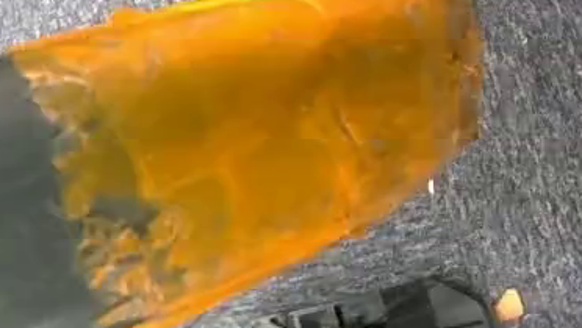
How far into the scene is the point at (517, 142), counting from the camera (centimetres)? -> approximately 57.7 cm
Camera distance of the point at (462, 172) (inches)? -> approximately 23.4 in
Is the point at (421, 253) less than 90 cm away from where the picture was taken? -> yes
